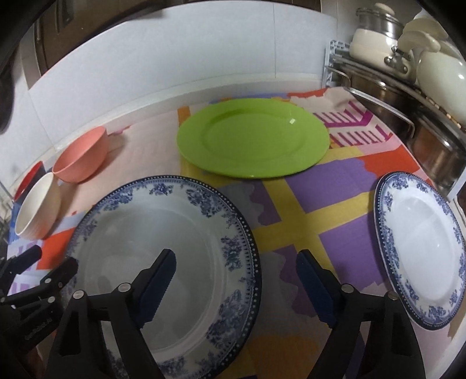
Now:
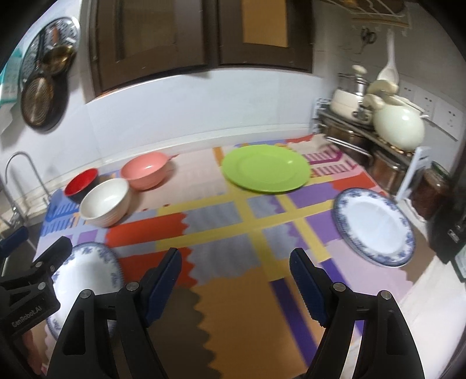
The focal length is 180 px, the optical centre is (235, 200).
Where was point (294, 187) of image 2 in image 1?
[302, 167]
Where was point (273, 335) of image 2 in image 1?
out of view
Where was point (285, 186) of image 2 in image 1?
[285, 166]
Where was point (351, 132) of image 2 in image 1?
[383, 85]
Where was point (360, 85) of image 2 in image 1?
[390, 24]
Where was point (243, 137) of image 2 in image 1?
[222, 90]
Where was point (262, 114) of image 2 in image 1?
[250, 58]
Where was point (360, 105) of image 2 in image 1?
[394, 50]
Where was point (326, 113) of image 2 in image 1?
[345, 59]
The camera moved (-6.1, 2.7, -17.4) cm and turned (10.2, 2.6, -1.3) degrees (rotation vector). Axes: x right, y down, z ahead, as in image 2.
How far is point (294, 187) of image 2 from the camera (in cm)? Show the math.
In image 1: (302, 167)
Lens distortion: small
With the camera's turn undone = (302, 167) rotated by (-10.2, -2.6, 1.3) degrees = (292, 201)
Disparity in y = 201 − 187 = 14 px
Pixels from centre = 201 − 200 = 1 px
Depth = (focal length × move down − pixels from centre × move ahead) / disparity = (180 × 2.7 − 1 × (-17.4)) / 14 = (486 − (-17.4)) / 14 = 503.4 / 14 = 36.0 cm
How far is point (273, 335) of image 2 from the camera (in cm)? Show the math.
In image 1: out of view, so can't triangulate
Depth by eye ≈ 17.1 cm
